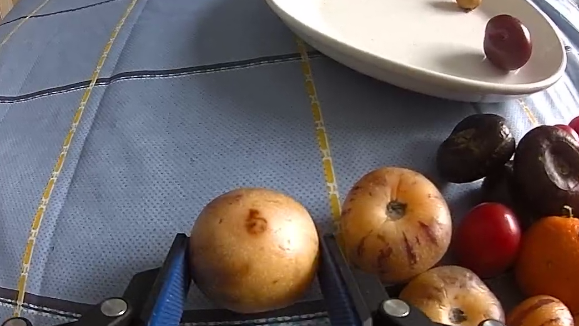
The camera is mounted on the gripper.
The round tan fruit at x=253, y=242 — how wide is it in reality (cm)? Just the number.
4.3

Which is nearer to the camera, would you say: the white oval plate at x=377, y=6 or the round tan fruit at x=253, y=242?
round tan fruit

